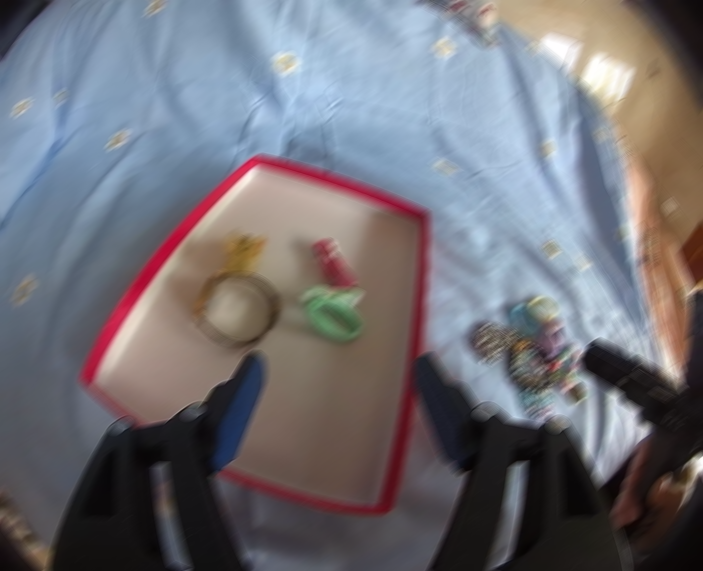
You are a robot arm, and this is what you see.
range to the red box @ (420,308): 20.9 cm
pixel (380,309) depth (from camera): 22.5 cm
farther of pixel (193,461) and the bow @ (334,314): the bow @ (334,314)
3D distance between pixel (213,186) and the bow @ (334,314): 22.6 cm
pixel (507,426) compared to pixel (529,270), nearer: pixel (507,426)
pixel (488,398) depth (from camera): 18.5 cm
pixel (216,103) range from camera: 33.7 cm
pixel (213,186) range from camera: 29.2 cm
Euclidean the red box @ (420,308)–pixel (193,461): 18.9 cm
